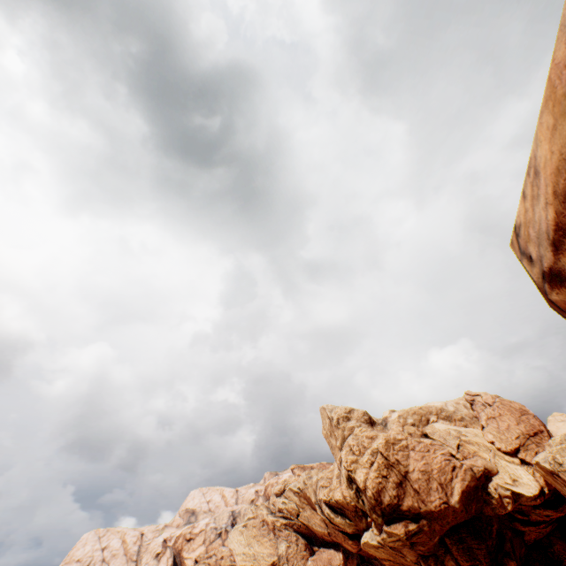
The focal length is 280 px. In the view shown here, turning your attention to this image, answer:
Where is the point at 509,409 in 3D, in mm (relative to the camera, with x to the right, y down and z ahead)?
(47618, 26454, 59406)

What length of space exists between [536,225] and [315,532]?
104 metres

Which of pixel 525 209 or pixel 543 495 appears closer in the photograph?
pixel 525 209

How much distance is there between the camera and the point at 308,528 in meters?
79.8

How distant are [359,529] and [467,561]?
25.7 meters

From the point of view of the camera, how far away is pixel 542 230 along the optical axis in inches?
118

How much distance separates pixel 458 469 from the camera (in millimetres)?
49000

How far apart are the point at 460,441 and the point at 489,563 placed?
59.7 ft

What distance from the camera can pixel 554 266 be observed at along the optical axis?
9.32 ft

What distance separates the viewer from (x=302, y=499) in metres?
79.6

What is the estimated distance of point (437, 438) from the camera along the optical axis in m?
56.6

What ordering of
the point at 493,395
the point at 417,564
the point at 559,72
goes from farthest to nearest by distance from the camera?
1. the point at 493,395
2. the point at 417,564
3. the point at 559,72

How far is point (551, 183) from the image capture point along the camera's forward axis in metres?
2.68

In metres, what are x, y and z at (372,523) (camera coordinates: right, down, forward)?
(20.10, 53.77, 63.38)

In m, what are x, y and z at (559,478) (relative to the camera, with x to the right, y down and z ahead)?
(42.57, 30.18, 43.59)

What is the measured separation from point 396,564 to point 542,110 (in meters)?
91.3

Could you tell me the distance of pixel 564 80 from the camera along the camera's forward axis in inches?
88.7

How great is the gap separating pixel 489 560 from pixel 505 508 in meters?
9.52

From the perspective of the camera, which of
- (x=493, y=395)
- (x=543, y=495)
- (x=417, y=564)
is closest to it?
(x=543, y=495)

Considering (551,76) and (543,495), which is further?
(543,495)

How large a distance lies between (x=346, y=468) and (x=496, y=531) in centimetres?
2663

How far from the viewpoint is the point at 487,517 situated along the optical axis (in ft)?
164

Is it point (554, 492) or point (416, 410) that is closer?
point (554, 492)
